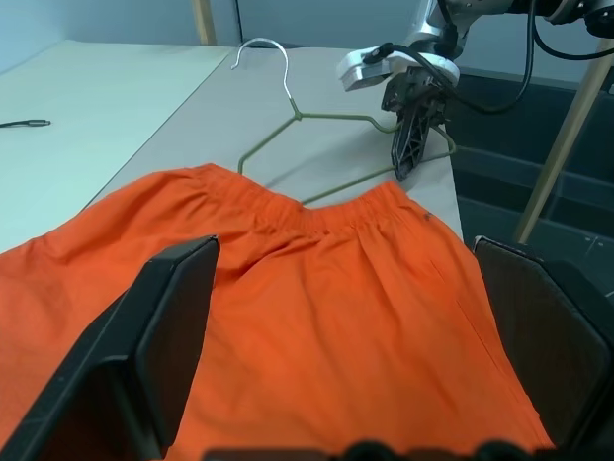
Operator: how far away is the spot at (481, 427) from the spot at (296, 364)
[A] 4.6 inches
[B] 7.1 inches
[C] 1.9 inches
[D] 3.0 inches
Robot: [A]
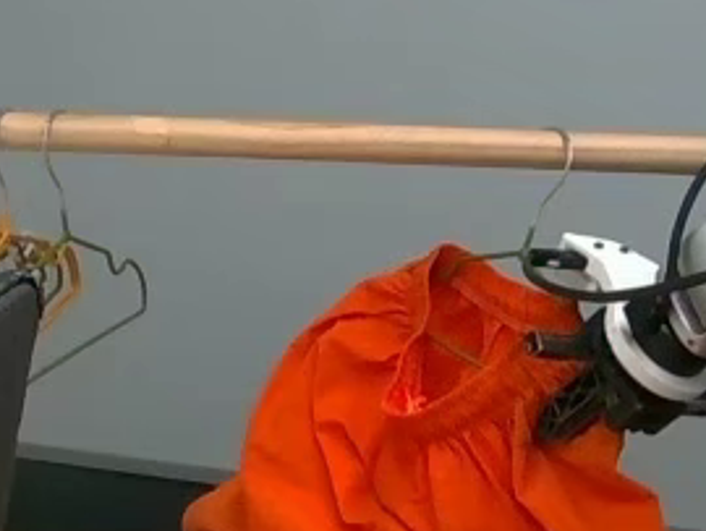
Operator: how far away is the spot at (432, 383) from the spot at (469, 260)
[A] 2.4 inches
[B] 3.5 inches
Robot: [B]
